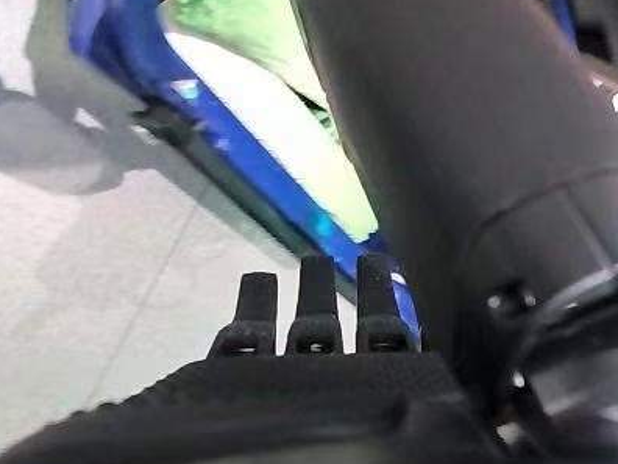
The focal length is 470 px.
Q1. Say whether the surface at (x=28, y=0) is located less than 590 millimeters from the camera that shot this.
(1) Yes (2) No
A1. (1) Yes

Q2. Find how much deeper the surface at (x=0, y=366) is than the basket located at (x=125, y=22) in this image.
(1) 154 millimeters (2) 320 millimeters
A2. (2) 320 millimeters

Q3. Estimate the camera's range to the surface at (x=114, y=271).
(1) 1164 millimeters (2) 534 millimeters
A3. (2) 534 millimeters

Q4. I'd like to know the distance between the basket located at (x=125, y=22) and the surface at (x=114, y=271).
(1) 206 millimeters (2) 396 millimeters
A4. (2) 396 millimeters

